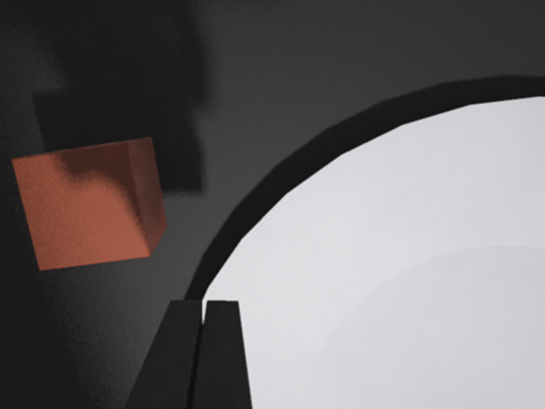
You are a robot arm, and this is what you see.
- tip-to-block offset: Left 0.036 m / up 0.030 m / forward 0.023 m.
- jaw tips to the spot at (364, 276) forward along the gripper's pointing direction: 0.053 m.
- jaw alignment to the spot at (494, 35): Right 0.104 m / up 0.086 m.
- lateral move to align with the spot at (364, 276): Right 0.061 m.
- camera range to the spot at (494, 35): 0.145 m.
